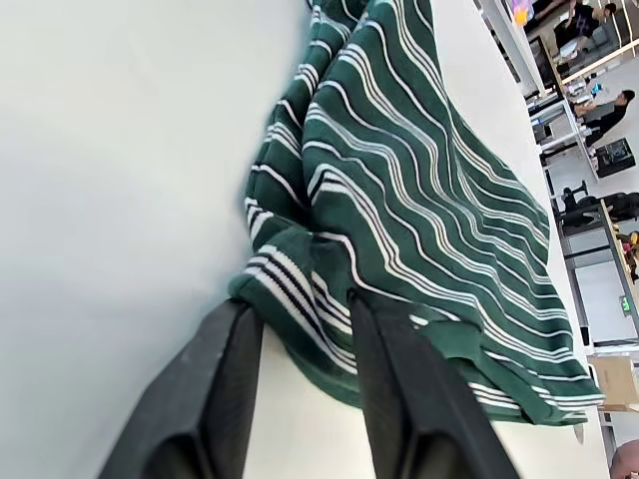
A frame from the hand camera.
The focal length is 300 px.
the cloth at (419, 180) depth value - 0.188 m
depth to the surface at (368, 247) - 0.135 m
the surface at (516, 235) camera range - 0.286 m
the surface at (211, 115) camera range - 0.112 m
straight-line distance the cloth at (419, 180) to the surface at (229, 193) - 0.126 m
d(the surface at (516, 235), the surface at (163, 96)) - 0.303 m
